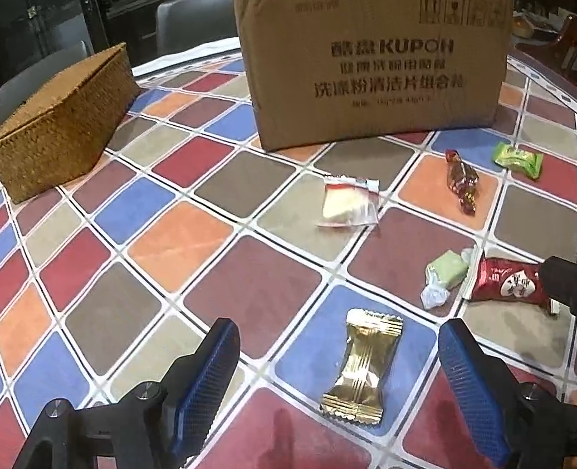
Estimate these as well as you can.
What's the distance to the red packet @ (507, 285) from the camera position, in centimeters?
16.0 centimeters

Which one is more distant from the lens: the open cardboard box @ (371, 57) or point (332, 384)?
the open cardboard box @ (371, 57)

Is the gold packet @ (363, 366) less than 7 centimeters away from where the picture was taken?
no

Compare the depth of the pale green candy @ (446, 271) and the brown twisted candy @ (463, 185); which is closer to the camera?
the pale green candy

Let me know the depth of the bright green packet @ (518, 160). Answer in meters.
0.237 meters

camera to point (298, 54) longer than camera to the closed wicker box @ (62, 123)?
no

